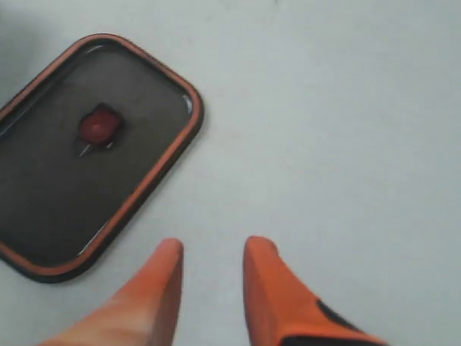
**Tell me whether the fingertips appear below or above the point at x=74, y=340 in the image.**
above

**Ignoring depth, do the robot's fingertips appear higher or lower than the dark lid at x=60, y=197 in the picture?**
lower

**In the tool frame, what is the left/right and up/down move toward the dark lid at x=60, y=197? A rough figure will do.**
13 centimetres to the left; 7 centimetres down

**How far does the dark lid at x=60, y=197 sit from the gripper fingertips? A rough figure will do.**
25 centimetres

